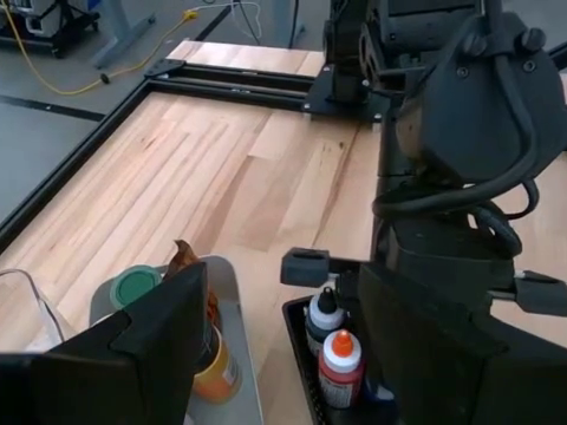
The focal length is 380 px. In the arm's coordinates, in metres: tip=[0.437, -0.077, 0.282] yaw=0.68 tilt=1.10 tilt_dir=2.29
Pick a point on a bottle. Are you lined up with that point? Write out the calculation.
Bottle: at (340, 364)
Going straight down, the gripper lands: below the picture
Error right in the picture ~ 0.038 m
Error up in the picture ~ 0.047 m
Picture right, in the arm's axes = (cos(yaw), sin(yaw)) = (cos(0.68), sin(0.68)) = (0.778, 0.629)
Picture up, in the arm's axes = (-sin(yaw), cos(yaw)) = (-0.629, 0.778)
Move = error right * picture right + error up * picture up = 0.038 * (0.778, 0.629) + 0.047 * (-0.629, 0.778) = (0.000, 0.060) m
Goal = tip + move = (0.437, -0.077) + (0.000, 0.060) = (0.437, -0.017) m
Distance to move = sqrt(0.000**2 + 0.060**2) = 0.060 m
Lined up (within 0.02 m)? 0.060 >= 0.02, so no
